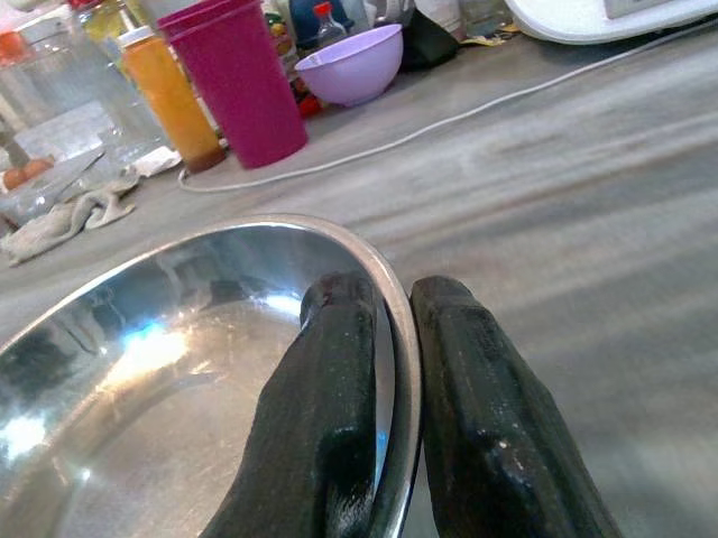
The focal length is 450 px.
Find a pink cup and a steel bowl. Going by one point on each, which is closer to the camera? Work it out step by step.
Pink cup: at (220, 42), depth ≈ 37.6 cm
Steel bowl: at (130, 387), depth ≈ 17.0 cm
Compare the depths: 17.0 < 37.6
Closer: steel bowl
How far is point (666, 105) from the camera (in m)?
0.255
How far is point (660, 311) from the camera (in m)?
0.147
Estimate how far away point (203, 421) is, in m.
0.147
